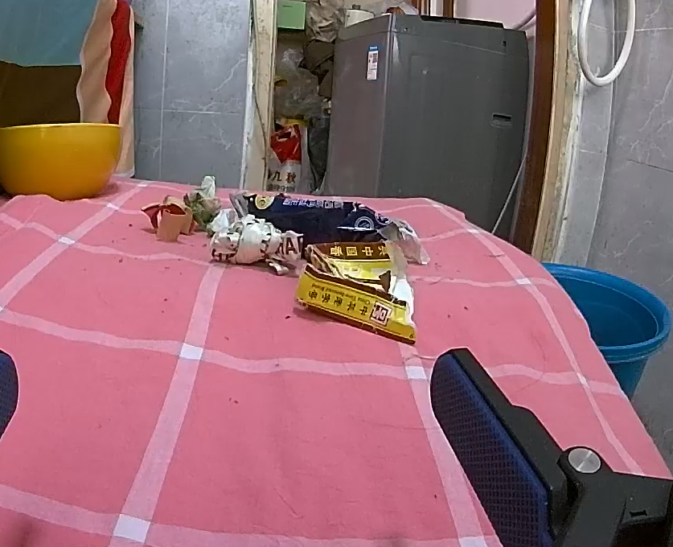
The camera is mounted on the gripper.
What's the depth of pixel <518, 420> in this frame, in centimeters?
About 9 cm
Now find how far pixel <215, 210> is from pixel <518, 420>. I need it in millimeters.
About 335 mm
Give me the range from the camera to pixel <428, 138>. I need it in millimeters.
About 1361 mm
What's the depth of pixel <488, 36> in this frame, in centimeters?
About 131 cm
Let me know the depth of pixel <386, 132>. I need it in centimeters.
About 132 cm
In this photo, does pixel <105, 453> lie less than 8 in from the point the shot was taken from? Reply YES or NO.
YES
